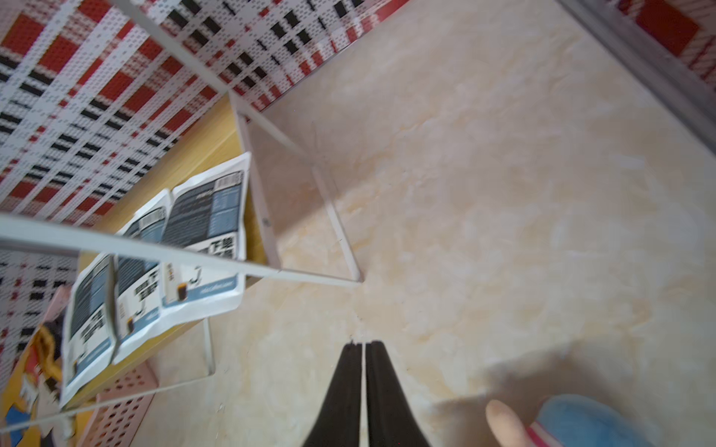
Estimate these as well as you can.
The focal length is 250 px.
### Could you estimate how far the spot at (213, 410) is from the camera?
37.7 centimeters

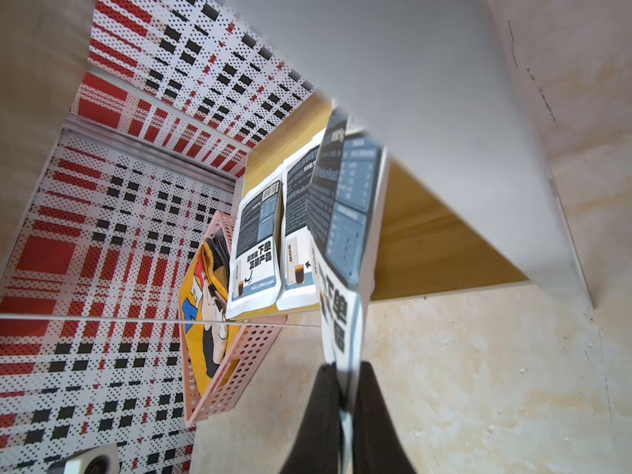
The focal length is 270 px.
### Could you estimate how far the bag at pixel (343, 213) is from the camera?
8.4 centimeters

